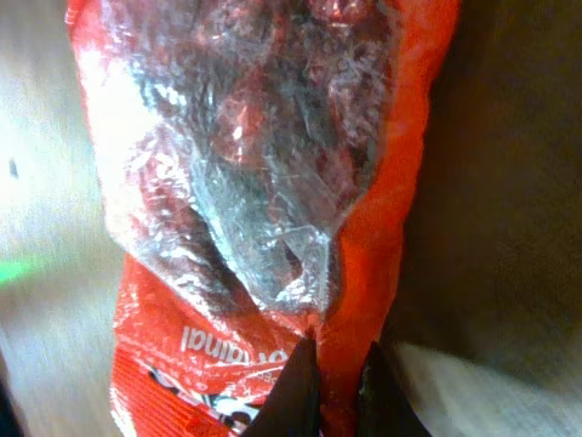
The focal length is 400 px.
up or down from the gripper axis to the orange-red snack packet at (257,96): up
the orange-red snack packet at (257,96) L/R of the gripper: left
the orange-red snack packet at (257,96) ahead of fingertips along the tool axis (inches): 0.5
